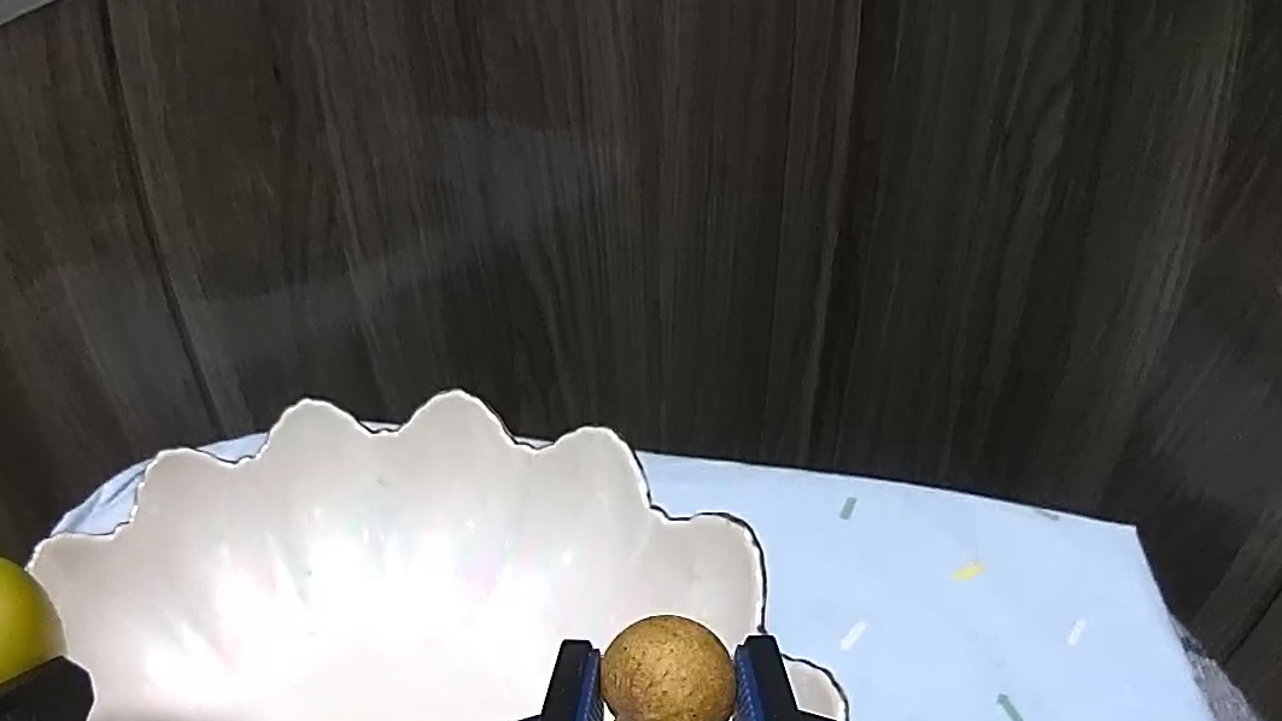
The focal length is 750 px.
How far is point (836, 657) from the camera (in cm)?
26.6
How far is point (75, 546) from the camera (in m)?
0.210
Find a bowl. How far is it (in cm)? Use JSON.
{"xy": [335, 590], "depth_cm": 26.5}
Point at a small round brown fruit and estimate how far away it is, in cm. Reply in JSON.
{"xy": [663, 670], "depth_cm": 10.8}
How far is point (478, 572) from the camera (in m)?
0.268
